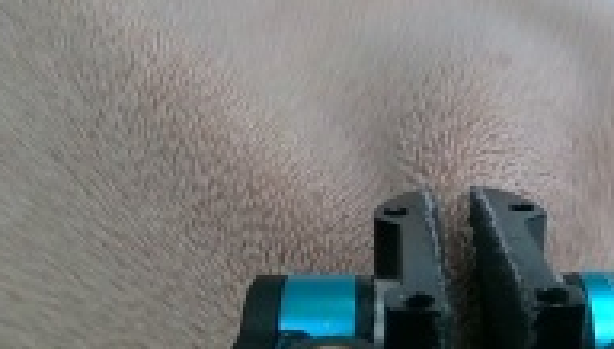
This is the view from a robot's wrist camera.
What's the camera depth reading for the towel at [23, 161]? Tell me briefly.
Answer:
Close to 7 inches.
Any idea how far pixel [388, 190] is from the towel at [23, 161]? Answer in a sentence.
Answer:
I get 4 inches.
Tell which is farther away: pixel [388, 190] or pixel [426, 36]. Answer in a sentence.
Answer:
That would be pixel [426, 36].
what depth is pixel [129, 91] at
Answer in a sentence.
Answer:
It's about 7 inches away.
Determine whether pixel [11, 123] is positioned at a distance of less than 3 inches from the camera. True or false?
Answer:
False.
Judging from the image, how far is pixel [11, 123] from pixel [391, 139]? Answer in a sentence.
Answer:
It comes to 4 inches.
